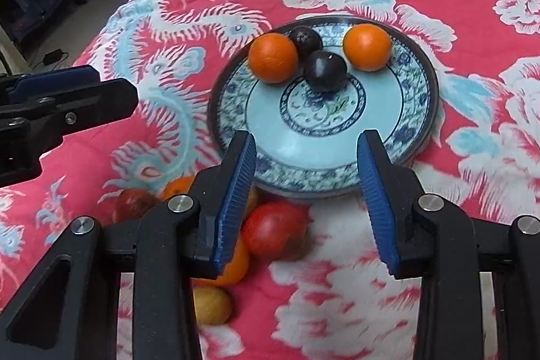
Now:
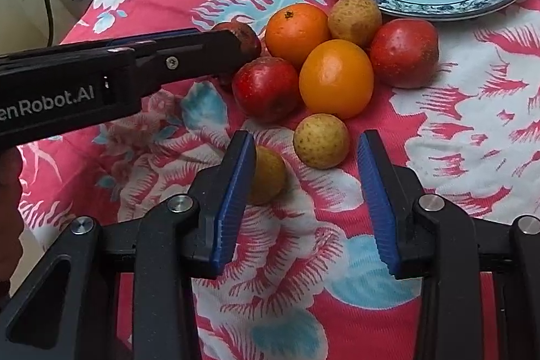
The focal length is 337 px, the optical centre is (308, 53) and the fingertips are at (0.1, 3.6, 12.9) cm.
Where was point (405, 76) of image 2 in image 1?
[276, 254]
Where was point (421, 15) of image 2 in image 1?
[300, 187]
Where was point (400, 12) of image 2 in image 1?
[278, 188]
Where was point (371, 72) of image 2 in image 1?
[243, 255]
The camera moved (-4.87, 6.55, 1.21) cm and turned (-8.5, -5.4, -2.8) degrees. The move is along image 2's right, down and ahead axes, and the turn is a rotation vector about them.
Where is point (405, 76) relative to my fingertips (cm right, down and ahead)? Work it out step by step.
Match in image 1: (276, 254)
Lens distortion: too large to triangulate
Depth: about 13.9 cm
Right of the camera = (x - centre x) * depth / focal length = (405 - 308) * 13.9 / 337 = 4.0 cm
Down from the camera = (y - centre y) * depth / focal length = (76 - 53) * 13.9 / 337 = 0.9 cm
From the fingertips = (right, down, depth) - fingertips = (4.0, 0.9, 13.9) - (0.1, 3.6, 12.9) = (3.9, -2.7, 1.0) cm
Between the fingers? no
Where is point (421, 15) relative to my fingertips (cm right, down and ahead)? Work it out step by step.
Match in image 1: (300, 187)
Lens distortion: too large to triangulate
Depth: about 16.5 cm
Right of the camera: about 5.8 cm
Down from the camera: about -2.0 cm
From the fingertips = (right, down, depth) - fingertips = (5.8, -2.0, 16.5) - (0.1, 3.6, 12.9) = (5.7, -5.6, 3.6) cm
Between the fingers? no
